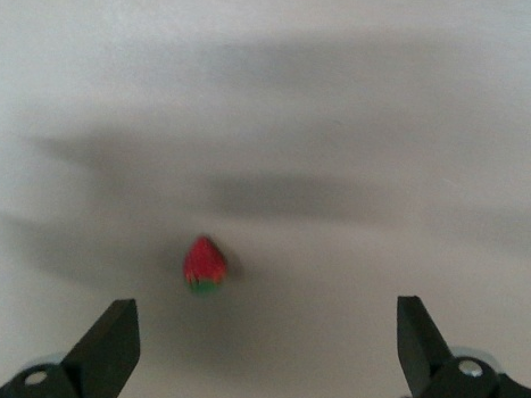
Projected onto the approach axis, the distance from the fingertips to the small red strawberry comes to 6.5 inches.
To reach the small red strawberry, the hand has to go left.
